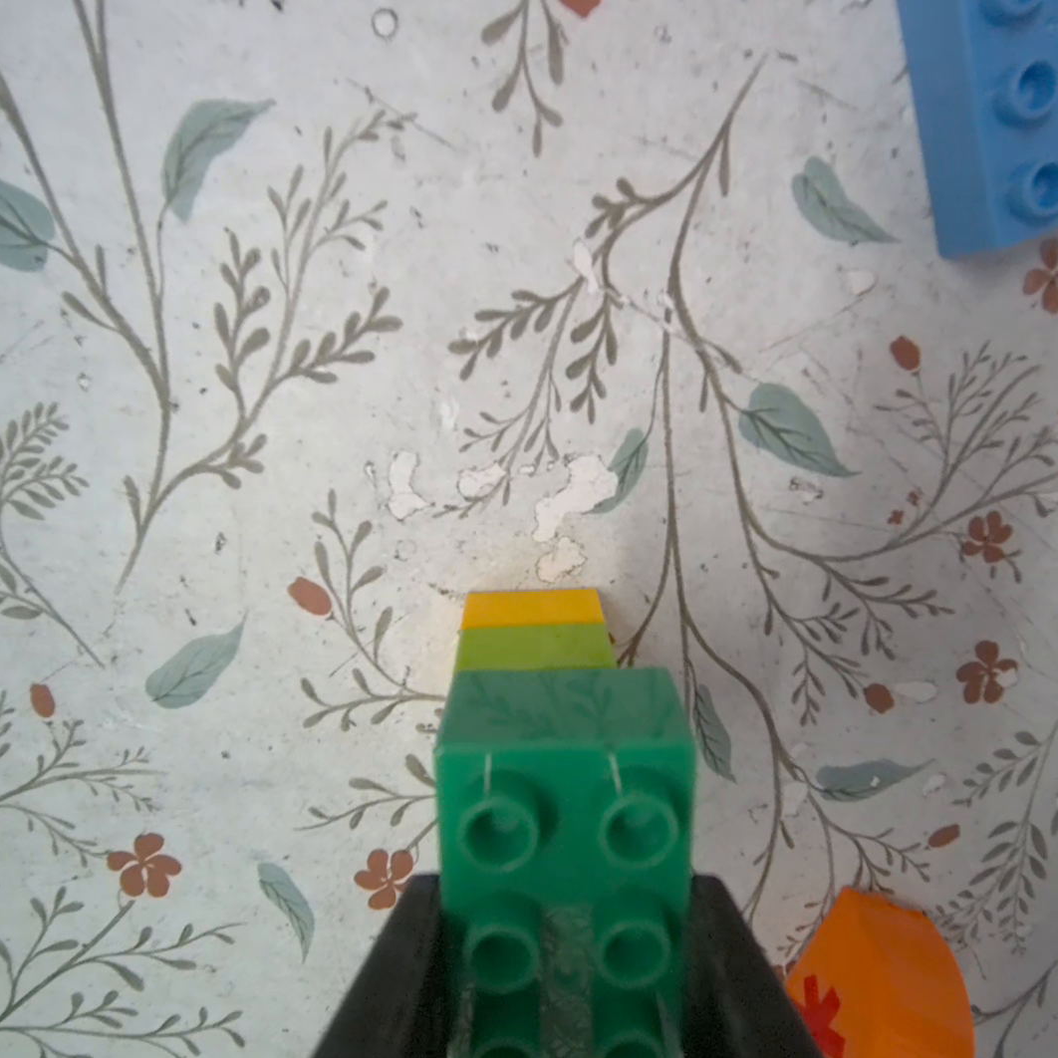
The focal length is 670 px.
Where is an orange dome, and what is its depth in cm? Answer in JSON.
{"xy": [884, 1019], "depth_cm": 17.1}
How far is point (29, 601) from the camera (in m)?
0.156
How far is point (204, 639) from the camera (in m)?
0.162
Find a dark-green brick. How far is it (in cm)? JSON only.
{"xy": [568, 770], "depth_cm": 7.8}
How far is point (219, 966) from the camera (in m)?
0.188
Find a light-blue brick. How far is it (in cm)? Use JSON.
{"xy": [1028, 98], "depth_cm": 12.6}
